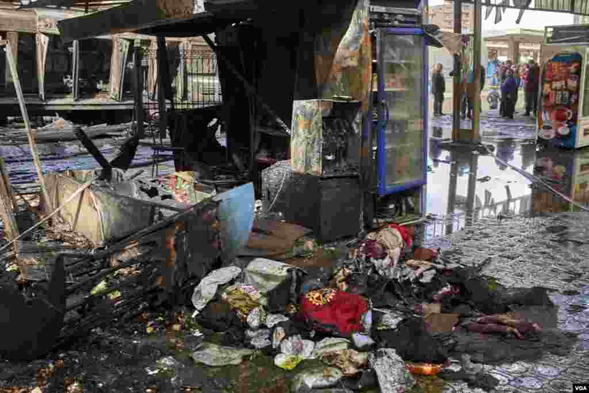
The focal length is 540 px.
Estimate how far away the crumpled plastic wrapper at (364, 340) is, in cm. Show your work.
Endpoints: (351, 341), (375, 341)
Real size ≈ 18.5 cm
Apparent size = 375 - 351 = 24 px
Depth = focal length * real size / apparent size = 540 * 18.5 / 24 = 416.2 cm
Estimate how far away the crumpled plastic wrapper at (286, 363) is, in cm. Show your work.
Endpoints: (274, 358), (301, 362)
Real size ≈ 20.8 cm
Apparent size = sqrt((301 - 274)^2 + (362 - 358)^2) = 27 px
Depth = focal length * real size / apparent size = 540 * 20.8 / 27 = 416.0 cm
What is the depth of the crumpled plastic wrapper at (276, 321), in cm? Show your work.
Endpoints: (266, 326), (287, 317)
Real size ≈ 19.7 cm
Apparent size = sqrt((287 - 266)^2 + (326 - 317)^2) = 23 px
Depth = focal length * real size / apparent size = 540 * 19.7 / 23 = 462.5 cm
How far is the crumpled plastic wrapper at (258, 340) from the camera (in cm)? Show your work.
Endpoints: (246, 337), (271, 337)
Real size ≈ 20.4 cm
Apparent size = 271 - 246 = 25 px
Depth = focal length * real size / apparent size = 540 * 20.4 / 25 = 440.6 cm
